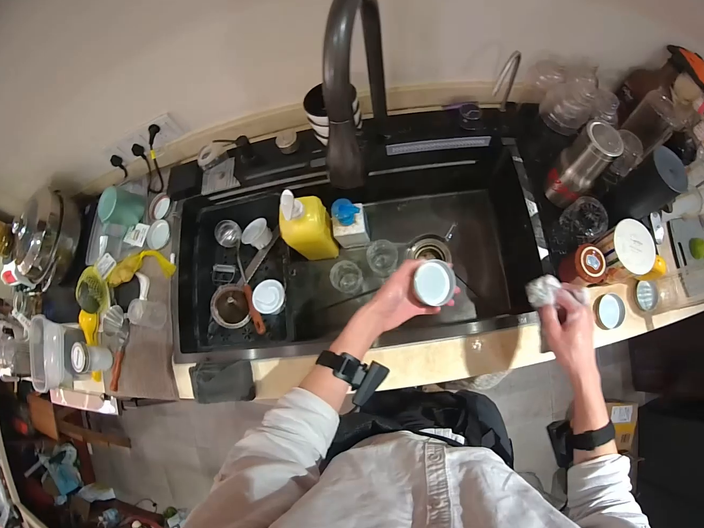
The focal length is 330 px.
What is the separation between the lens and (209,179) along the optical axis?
64.2 cm

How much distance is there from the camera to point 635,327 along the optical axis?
1.513 feet

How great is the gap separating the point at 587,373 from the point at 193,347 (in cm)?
69.3

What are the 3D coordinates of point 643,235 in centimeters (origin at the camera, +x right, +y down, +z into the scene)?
(52.0, -5.8, 41.6)

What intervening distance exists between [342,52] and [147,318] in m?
0.601

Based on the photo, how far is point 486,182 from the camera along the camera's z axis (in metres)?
0.682

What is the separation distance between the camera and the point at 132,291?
0.585 metres

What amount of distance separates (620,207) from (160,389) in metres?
0.917

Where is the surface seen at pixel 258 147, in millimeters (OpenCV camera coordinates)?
(-188, -227, 598)

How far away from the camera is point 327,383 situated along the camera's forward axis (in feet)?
1.273

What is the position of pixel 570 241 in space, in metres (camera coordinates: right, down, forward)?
(0.402, -0.045, 0.509)

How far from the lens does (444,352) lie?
1.704 ft

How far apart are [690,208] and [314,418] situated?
88.2 centimetres

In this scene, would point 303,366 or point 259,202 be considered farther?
point 259,202

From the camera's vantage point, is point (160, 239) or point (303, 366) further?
point (160, 239)

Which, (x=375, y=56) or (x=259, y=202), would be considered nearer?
(x=375, y=56)

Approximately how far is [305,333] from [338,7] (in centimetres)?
69.7

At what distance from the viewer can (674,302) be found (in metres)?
0.436

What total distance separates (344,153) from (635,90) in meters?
0.646

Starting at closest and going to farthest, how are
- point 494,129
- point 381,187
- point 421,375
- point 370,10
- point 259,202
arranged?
point 370,10 → point 421,375 → point 494,129 → point 259,202 → point 381,187

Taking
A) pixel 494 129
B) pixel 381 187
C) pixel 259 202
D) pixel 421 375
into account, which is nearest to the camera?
pixel 421 375

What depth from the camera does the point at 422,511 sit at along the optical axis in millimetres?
246

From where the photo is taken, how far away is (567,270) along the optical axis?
51.4 centimetres
